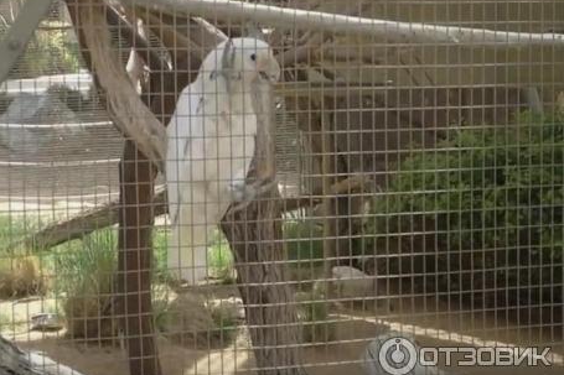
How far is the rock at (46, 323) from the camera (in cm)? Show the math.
Endpoints: (29, 324), (63, 324)
True size ≈ 17.0 cm
Size in pixels = 63 − 29 = 34 px
Focal length ≈ 980 px
Depth = focal length × true size ÷ size in pixels = 980 × 17.0 ÷ 34 = 490.0 cm
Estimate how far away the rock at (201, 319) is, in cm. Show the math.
Endpoints: (162, 313), (240, 324)
True size ≈ 39.6 cm
Size in pixels = √((240 − 162)² + (324 − 313)²) = 79 px
Depth = focal length × true size ÷ size in pixels = 980 × 39.6 ÷ 79 = 491.2 cm
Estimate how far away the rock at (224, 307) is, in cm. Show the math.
Endpoints: (207, 305), (244, 305)
True size ≈ 19.0 cm
Size in pixels = 244 − 207 = 37 px
Depth = focal length × true size ÷ size in pixels = 980 × 19.0 ÷ 37 = 503.2 cm
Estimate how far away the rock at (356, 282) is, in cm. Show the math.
Endpoints: (331, 280), (375, 280)
True size ≈ 23.6 cm
Size in pixels = 375 − 331 = 44 px
Depth = focal length × true size ÷ size in pixels = 980 × 23.6 ÷ 44 = 525.6 cm
